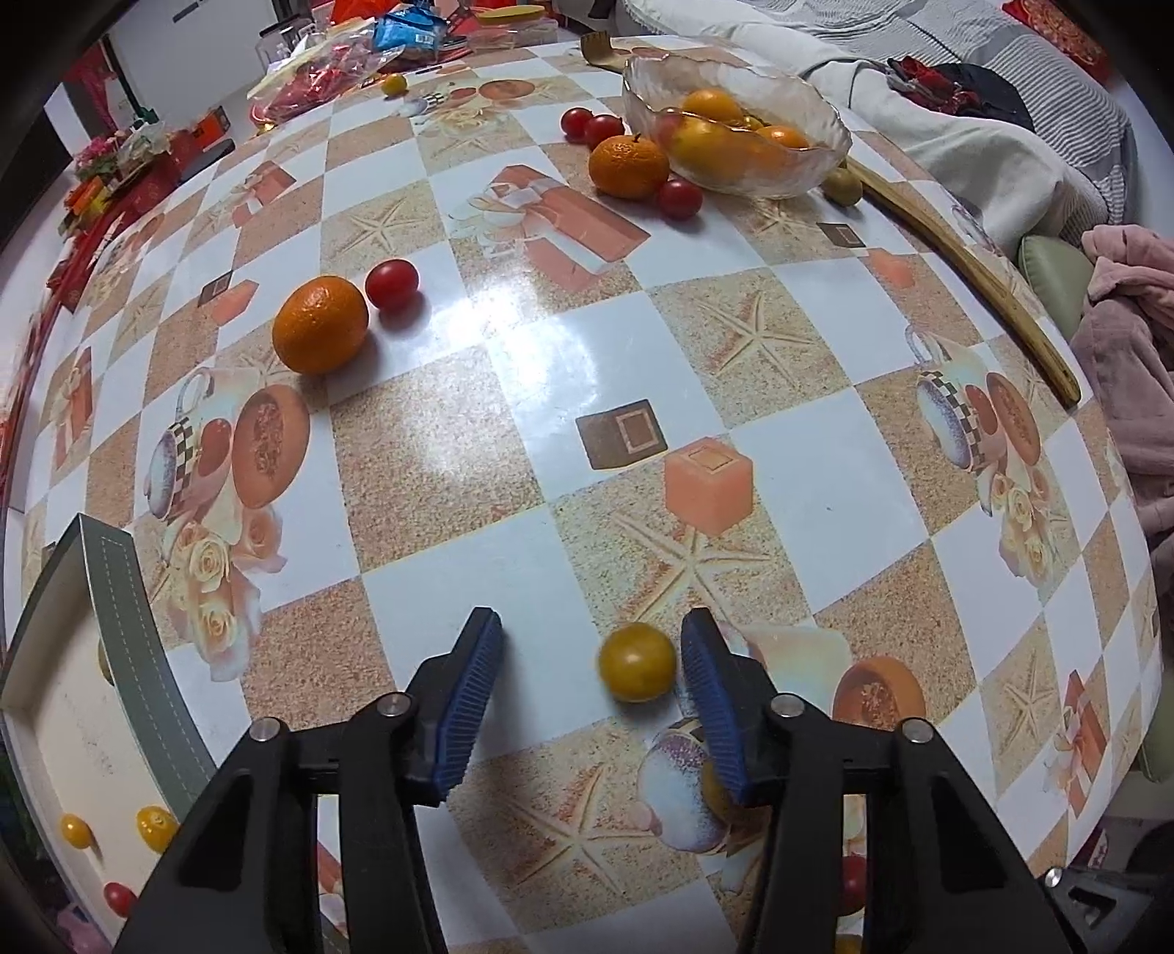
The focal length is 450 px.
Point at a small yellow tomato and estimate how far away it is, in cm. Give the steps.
Location: (637, 663)
Endpoints: (596, 663), (677, 663)
Apparent span = 677 - 596 = 81 px
Physical span: about 2.2 cm
Distance = focal length * physical span / apparent span = 450 * 2.2 / 81 = 12.2 cm
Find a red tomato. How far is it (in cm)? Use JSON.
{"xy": [391, 285], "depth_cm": 14.5}
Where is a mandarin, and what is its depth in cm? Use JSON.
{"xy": [321, 325], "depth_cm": 12.6}
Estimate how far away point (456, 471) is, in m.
0.139
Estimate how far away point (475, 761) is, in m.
0.113
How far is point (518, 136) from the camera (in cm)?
19.9
